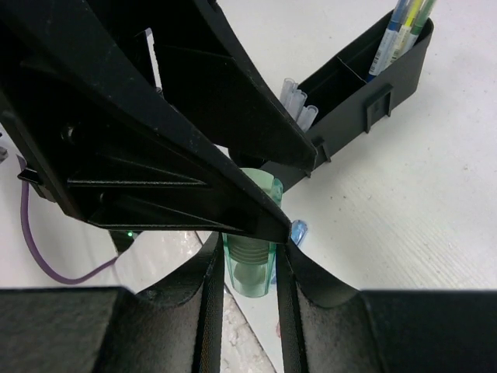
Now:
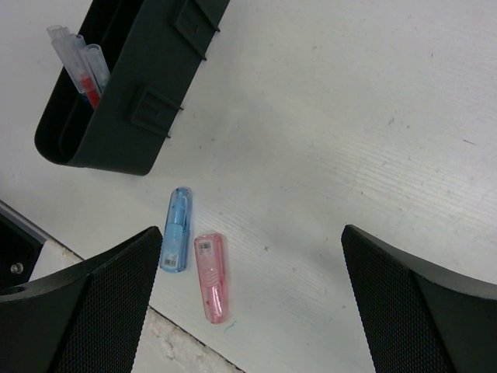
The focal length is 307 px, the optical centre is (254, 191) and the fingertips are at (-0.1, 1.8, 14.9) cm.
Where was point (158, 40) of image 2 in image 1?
[350, 114]
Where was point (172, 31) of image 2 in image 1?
[362, 110]
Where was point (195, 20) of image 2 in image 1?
[379, 105]
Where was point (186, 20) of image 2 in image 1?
[375, 105]
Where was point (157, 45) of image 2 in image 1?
[347, 117]
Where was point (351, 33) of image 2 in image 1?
out of view
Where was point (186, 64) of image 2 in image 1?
[353, 132]
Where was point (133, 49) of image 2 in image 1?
[333, 116]
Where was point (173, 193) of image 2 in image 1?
[295, 222]
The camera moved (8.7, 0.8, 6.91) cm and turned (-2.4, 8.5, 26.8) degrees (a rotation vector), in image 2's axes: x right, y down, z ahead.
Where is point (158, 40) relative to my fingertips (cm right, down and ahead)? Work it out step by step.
In image 1: (350, 114)
Lens distortion: small
Corrected for the turn = (350, 114) rotated by (2.4, -8.5, -26.8) degrees = (258, 78)
Disparity in x = 258 - 158 = 100 px
Pixels from centre = 258 - 254 = 4 px
Depth = (focal length × move right - pixels from centre × move ahead) / disparity = (307 × 8.7 - 4 × 6.91) / 100 = (2670.9 - 27.64) / 100 = 2643.26 / 100 = 26.4 cm
Right of the camera ≈ -8.4 cm
Down from the camera ≈ -13.1 cm
Offset = (right, down, depth) - fingertips = (-8.4, -13.1, 26.4) - (-0.1, 1.8, 14.9) = (-8.3, -14.9, 11.5) cm
Would the fingertips close on that exact spot? no
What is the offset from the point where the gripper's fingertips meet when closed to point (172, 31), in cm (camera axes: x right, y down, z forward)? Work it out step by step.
In image 1: (362, 110)
Lens distortion: small
Corrected for the turn = (362, 110) rotated by (2.4, -8.5, -26.8) degrees = (266, 70)
Disparity in x = 266 - 172 = 94 px
Pixels from centre = 266 - 254 = 12 px
Depth = (focal length × move right - pixels from centre × move ahead) / disparity = (307 × 8.7 - 12 × 6.91) / 94 = (2670.9 - 82.92) / 94 = 2587.98 / 94 = 27.5 cm
Right of the camera ≈ -7.5 cm
Down from the camera ≈ -14.5 cm
Offset = (right, down, depth) - fingertips = (-7.5, -14.5, 27.5) - (-0.1, 1.8, 14.9) = (-7.4, -16.3, 12.6) cm
Would the fingertips close on that exact spot? no
